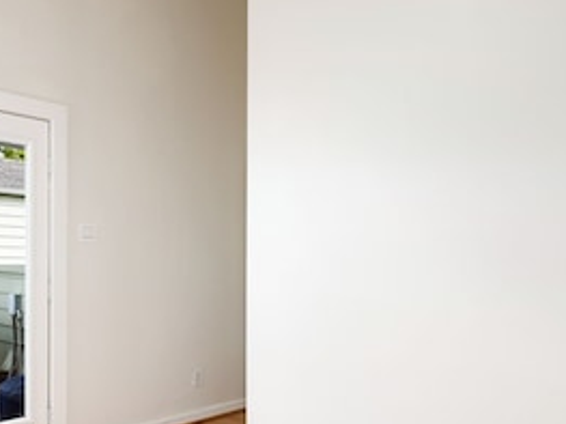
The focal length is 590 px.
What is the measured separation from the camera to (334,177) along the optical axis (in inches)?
117

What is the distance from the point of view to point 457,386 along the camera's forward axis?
2.53 m

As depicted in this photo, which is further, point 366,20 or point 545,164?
point 366,20

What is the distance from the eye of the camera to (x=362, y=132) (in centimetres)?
289

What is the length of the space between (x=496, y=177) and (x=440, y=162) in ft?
0.78

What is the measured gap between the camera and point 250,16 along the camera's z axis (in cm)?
338

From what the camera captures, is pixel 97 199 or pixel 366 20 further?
pixel 97 199

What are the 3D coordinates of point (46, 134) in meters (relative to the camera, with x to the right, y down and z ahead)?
(-1.43, -0.46, 3.43)

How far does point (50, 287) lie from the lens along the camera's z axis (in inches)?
133

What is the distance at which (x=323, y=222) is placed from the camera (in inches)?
117

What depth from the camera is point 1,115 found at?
3205 mm

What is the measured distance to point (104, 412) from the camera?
3671mm

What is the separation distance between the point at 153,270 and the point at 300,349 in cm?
150

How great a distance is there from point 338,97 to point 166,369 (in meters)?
2.32

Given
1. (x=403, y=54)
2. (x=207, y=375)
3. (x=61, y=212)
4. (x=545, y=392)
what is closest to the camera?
(x=545, y=392)

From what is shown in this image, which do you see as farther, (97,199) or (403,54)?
(97,199)

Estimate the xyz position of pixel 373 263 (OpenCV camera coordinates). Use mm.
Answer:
(392, 248, 2800)

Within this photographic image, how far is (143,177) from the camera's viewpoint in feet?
13.3

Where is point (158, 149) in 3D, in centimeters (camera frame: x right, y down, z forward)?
(-91, -43, 418)

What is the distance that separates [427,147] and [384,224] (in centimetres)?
38

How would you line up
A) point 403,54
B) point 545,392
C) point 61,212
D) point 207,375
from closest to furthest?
point 545,392 → point 403,54 → point 61,212 → point 207,375

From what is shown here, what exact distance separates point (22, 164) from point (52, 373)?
4.15 ft

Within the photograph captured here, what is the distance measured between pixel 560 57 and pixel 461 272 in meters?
0.87
